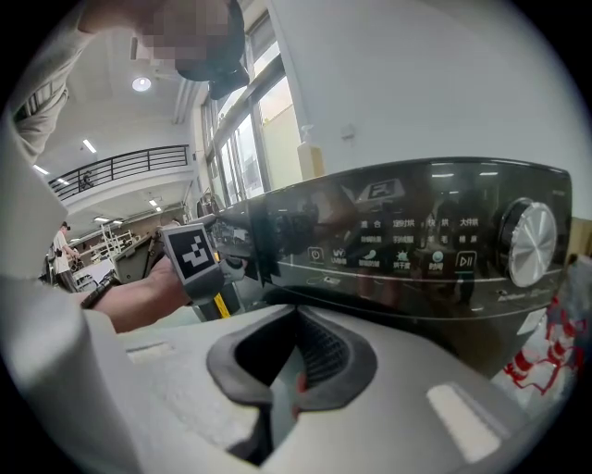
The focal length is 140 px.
camera-to-control panel located at 408,250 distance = 9 centimetres
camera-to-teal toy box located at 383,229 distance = Not in this picture
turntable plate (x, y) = No turntable plate in view
